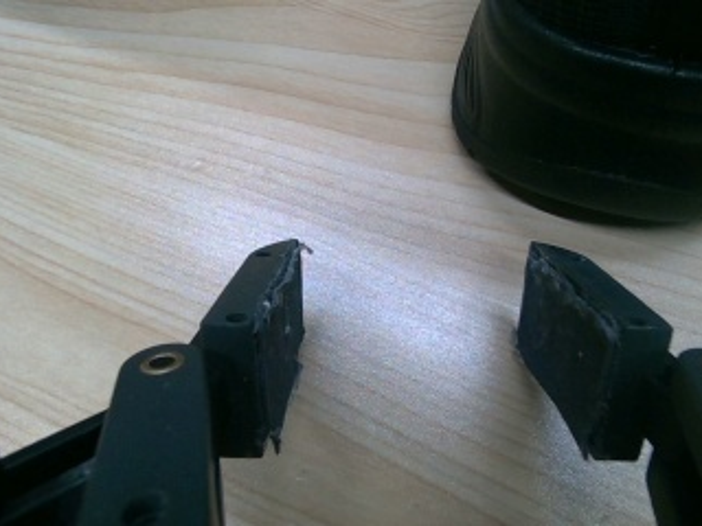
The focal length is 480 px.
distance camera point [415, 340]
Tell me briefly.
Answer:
Point [415, 340] is at a depth of 109 millimetres.
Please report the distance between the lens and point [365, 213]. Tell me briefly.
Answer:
Point [365, 213] is at a depth of 127 millimetres.
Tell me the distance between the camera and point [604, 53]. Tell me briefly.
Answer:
The photo places point [604, 53] at a depth of 93 millimetres.
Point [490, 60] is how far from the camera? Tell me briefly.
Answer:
The distance between the lens and point [490, 60] is 113 millimetres.
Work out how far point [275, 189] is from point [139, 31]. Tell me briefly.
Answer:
The estimated distance from point [139, 31] to point [275, 189] is 86 millimetres.
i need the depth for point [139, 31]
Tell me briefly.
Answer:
From the lens, point [139, 31] is about 166 millimetres away.
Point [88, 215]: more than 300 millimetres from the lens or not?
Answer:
Nope
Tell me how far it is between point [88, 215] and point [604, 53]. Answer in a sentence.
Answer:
Measured in 3D, the distance from point [88, 215] to point [604, 53] is 129 millimetres.
